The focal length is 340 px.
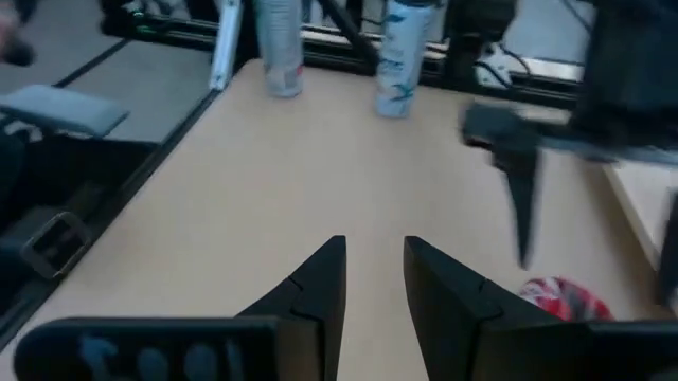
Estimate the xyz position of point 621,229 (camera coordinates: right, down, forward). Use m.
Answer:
(0.316, 0.042, 0.385)

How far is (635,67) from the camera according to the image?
0.572ft

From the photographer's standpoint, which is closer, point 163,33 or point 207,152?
point 207,152

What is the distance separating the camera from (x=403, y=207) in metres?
0.383

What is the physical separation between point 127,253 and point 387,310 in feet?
0.809

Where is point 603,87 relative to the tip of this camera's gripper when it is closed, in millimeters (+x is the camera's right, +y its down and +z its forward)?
(135, -77, 80)

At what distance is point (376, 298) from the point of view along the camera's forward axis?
0.304 meters

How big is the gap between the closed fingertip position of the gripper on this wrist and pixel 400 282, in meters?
0.223

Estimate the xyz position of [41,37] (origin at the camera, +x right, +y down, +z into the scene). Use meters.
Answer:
(-2.136, -1.094, 2.398)

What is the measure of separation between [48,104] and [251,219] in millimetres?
640

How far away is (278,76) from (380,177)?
217 millimetres

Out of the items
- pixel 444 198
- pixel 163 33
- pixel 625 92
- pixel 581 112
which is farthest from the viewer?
pixel 163 33

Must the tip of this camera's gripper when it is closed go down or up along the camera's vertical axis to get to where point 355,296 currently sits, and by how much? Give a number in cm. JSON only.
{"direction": "down", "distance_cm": 7.4}

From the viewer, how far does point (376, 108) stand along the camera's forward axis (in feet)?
1.643

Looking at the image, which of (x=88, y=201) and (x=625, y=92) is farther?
(x=88, y=201)

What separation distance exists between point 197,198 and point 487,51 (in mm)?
544

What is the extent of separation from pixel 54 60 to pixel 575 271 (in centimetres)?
294.0

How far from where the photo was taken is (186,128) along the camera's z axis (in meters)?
0.456

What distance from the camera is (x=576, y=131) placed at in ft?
0.672

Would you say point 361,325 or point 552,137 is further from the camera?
point 361,325

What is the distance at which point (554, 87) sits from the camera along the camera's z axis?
0.574 meters

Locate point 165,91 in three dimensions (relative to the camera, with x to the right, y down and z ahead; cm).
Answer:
(-105.8, -59.8, 202.3)

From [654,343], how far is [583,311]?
28.4 cm

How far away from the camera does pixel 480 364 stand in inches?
2.29

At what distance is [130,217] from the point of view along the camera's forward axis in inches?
13.74

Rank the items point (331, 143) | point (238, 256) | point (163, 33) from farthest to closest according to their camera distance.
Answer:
point (163, 33), point (331, 143), point (238, 256)

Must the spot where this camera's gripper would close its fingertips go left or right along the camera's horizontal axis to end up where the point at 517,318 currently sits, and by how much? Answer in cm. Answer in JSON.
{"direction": "right", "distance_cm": 1.9}
